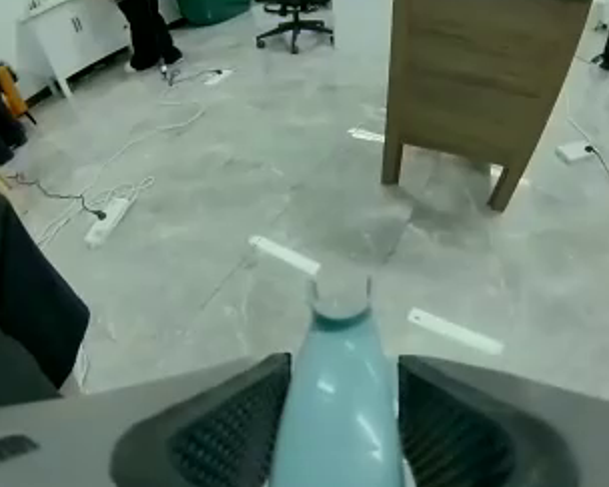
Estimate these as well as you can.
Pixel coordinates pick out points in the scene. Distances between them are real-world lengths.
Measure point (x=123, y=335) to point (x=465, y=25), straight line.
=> My estimate is 1.239 m.
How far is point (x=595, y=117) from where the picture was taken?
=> Somewhere near 1.185 m.
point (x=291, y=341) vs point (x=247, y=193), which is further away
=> Point (x=247, y=193), I'd say.
